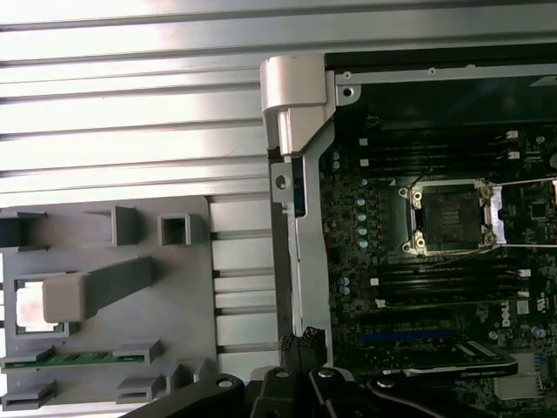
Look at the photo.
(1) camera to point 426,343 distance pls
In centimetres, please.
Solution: 31.6 cm
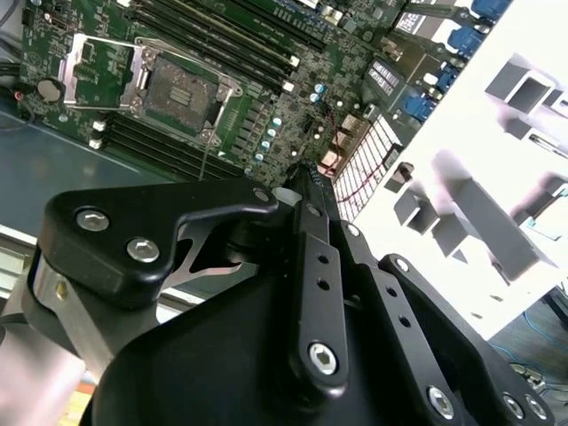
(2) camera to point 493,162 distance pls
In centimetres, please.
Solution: 37.1 cm
